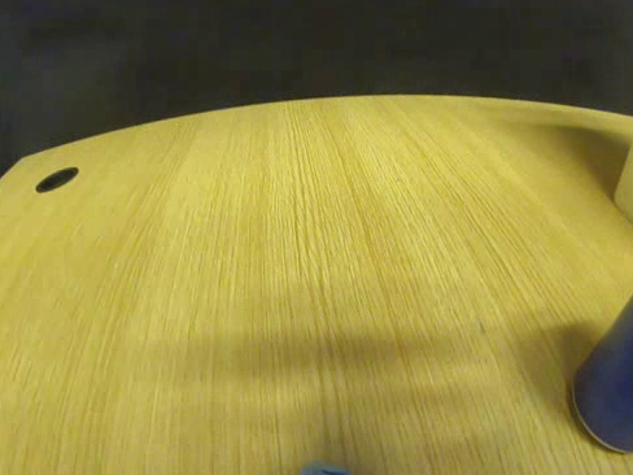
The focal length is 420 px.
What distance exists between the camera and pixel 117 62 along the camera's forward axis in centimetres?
43.0

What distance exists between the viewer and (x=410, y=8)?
0.438 m

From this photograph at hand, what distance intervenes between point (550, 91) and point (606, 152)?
14.8cm

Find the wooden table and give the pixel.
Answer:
[231,283]

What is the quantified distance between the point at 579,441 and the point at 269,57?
513 mm

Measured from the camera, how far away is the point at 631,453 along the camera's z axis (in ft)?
0.397

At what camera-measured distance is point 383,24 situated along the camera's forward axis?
17.77 inches

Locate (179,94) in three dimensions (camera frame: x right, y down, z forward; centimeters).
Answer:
(-17.0, -21.2, 48.0)

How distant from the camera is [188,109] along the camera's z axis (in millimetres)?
499

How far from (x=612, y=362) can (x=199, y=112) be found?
20.54 inches

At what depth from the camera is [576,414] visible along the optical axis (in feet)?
0.471

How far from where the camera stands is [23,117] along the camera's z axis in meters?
0.440

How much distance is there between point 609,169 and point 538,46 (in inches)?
8.74

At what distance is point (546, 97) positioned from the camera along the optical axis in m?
0.488

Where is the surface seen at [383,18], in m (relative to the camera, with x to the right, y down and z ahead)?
(0.075, -0.314, 0.446)
